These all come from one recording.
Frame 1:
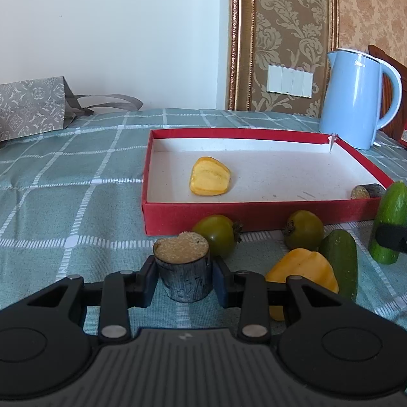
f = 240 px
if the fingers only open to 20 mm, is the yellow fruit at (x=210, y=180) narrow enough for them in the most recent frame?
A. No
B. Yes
A
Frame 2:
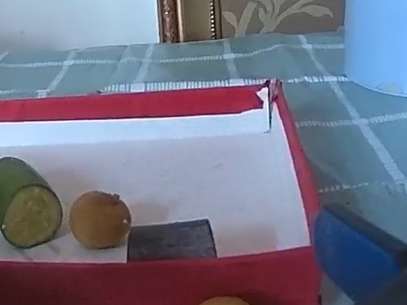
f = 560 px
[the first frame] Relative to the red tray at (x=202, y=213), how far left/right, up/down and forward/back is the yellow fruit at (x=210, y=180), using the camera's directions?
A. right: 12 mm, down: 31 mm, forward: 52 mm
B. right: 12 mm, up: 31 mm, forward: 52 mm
B
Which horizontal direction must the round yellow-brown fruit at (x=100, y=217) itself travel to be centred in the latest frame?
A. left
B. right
B
